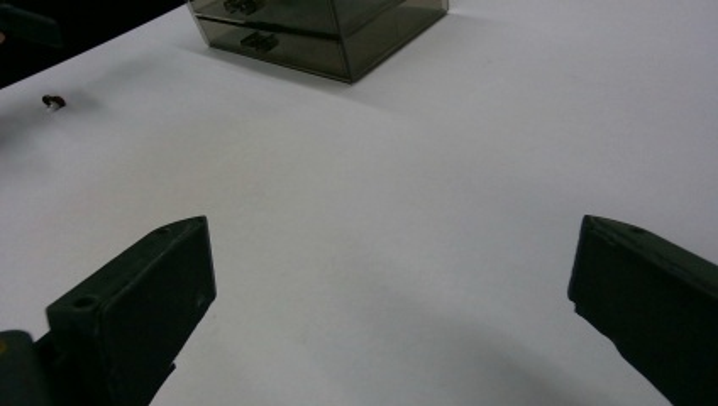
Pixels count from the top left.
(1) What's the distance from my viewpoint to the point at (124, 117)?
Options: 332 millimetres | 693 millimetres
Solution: 332 millimetres
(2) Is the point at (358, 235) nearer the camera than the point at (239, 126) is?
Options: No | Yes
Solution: Yes
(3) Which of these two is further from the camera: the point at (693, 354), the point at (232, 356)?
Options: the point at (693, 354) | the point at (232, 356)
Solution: the point at (232, 356)
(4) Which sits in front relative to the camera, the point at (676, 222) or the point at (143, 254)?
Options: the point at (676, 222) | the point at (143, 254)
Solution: the point at (143, 254)
